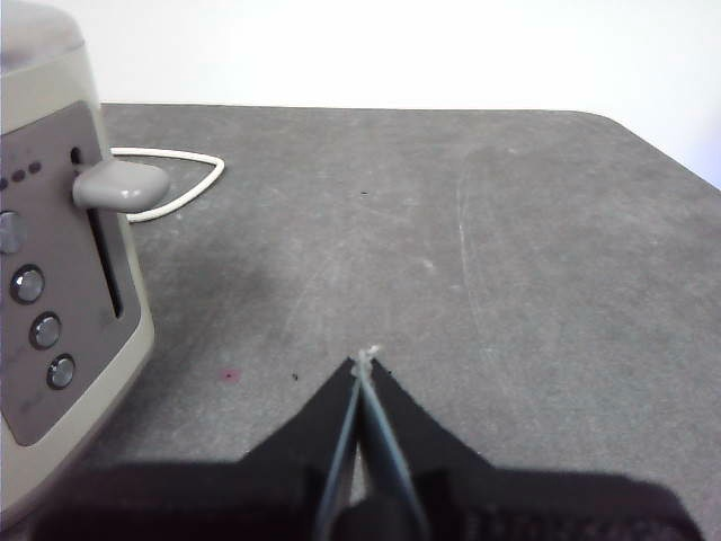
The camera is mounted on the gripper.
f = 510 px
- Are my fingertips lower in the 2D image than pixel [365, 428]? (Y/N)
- N.
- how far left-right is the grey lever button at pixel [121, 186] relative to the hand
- It comes to 0.096 m to the left.
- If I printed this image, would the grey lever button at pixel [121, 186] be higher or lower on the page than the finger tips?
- In the image, the grey lever button at pixel [121, 186] appears higher than the finger tips.
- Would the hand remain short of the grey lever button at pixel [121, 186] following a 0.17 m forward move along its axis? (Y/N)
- N
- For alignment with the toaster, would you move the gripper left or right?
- Going by the photo, left.
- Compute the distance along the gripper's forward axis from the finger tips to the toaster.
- 0.068 m from the fingertips.
